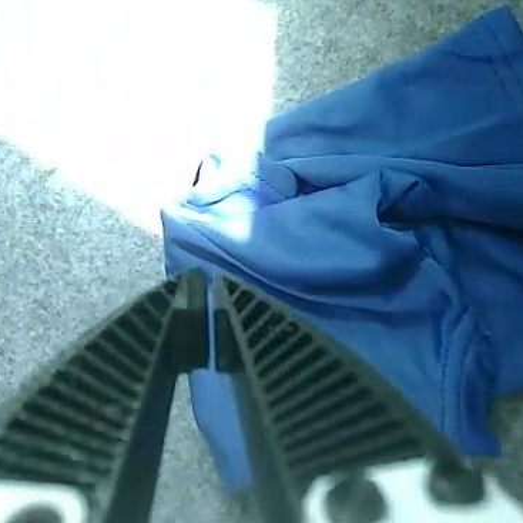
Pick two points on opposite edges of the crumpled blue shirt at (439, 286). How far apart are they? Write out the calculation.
Actual size ≈ 15.1 cm
Edges: (335, 90), (497, 393)
Size in pixels = √((497 - 335)² + (393 - 90)²) = 344 px
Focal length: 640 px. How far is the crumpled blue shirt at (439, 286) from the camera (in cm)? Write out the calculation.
Depth = focal length × actual size / size in pixels = 640 × 15.1 / 344 = 28.1 cm
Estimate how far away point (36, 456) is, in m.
0.08
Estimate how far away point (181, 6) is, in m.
0.34
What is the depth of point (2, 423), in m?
0.09
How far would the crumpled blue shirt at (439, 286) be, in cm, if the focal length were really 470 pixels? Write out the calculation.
Depth = focal length × actual size / size in pixels = 470 × 15.1 / 344 = 20.6 cm
